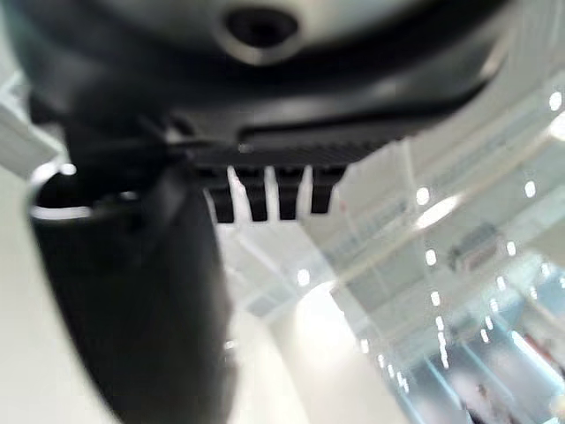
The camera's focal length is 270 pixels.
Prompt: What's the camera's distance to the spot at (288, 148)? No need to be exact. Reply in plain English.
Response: The camera is 0.07 meters from the spot at (288, 148).

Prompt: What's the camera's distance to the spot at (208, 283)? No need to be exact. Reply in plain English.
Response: The camera is 0.08 meters from the spot at (208, 283).

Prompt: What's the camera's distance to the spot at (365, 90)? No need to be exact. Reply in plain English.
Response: The camera is 0.05 meters from the spot at (365, 90).

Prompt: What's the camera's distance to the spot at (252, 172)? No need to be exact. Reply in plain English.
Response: The camera is 0.11 meters from the spot at (252, 172).

